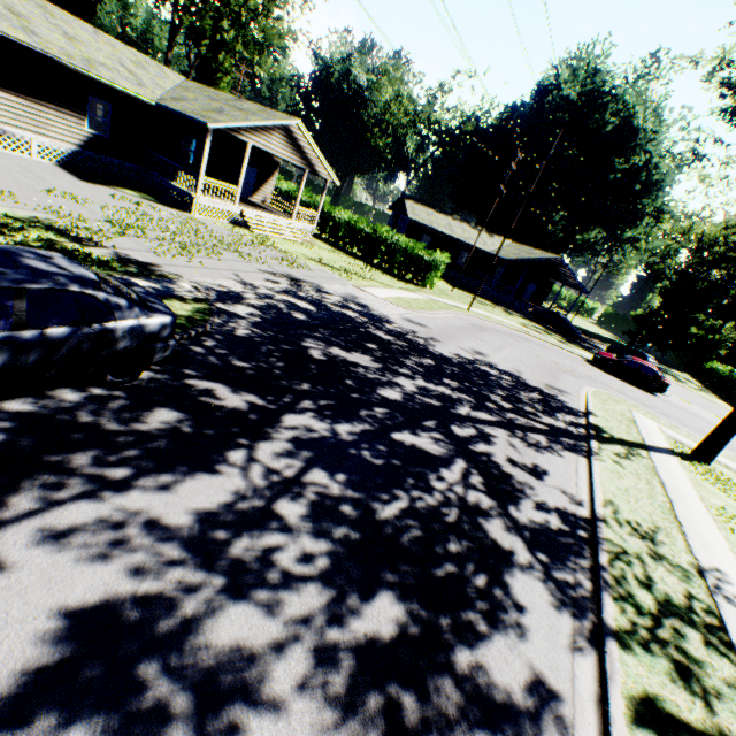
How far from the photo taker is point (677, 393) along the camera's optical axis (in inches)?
1217

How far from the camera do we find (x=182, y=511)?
4.41 meters

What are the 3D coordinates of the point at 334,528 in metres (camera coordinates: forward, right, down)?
(5.04, -0.46, 2.20)

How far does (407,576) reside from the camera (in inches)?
189

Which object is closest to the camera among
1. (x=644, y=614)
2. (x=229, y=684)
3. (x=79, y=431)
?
(x=229, y=684)

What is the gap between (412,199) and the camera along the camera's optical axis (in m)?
42.9

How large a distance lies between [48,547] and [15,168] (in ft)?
61.2

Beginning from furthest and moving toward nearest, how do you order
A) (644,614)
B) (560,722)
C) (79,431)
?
1. (644,614)
2. (79,431)
3. (560,722)

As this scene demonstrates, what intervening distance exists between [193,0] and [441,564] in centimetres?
5424

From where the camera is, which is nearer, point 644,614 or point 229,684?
point 229,684

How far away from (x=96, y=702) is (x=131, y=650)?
37cm

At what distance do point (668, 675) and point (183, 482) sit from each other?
6878 mm

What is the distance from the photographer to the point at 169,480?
15.5 feet

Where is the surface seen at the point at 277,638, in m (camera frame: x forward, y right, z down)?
(3.60, -0.88, 2.65)

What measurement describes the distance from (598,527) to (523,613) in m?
3.53

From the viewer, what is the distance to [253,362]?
8.20m

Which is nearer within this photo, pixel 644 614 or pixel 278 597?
pixel 278 597

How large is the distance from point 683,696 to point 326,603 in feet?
15.7

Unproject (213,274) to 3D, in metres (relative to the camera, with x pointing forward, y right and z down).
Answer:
(12.59, -5.29, -3.21)

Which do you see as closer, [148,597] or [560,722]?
[148,597]

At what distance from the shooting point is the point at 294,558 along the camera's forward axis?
4426mm

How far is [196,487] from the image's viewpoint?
4.79m

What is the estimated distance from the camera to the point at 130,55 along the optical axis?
21.2 m
